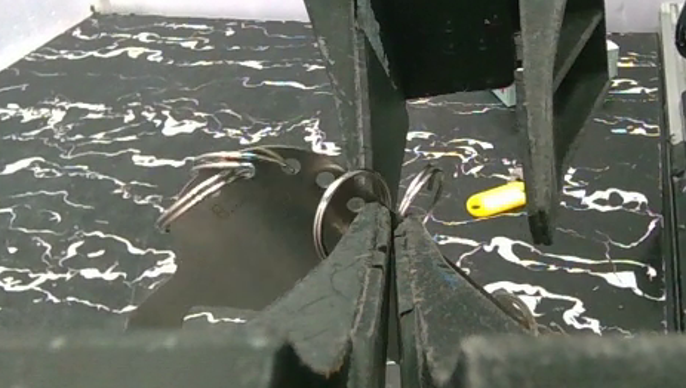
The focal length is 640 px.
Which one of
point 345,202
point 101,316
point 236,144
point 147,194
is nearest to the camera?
point 345,202

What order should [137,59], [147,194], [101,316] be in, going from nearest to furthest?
1. [101,316]
2. [147,194]
3. [137,59]

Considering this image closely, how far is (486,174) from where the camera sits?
1.574 ft

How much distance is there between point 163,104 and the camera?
63.8 centimetres

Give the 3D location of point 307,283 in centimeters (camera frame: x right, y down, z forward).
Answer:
(-0.5, 1.3, 10.0)

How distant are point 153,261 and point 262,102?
0.700 ft

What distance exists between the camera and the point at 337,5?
16.4cm

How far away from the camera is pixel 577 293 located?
377 millimetres

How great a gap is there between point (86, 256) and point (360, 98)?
1.209ft

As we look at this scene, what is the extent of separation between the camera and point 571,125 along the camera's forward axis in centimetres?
16.9

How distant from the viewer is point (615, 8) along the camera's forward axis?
67.7cm

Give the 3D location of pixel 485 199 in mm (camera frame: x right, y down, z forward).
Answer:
(102, 3, 453)

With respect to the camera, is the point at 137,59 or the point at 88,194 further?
the point at 137,59

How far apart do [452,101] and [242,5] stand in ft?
1.23

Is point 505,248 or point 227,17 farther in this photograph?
point 227,17

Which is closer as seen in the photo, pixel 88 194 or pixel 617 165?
pixel 617 165

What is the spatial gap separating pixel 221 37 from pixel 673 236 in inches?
21.30

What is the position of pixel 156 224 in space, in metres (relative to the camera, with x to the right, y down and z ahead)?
(-0.136, 0.021, 0.489)

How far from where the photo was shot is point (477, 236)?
429 mm

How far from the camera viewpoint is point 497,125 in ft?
1.74

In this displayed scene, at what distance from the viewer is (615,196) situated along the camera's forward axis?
438 millimetres

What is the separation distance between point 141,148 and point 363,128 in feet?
1.50

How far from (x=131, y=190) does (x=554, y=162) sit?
44.1 centimetres
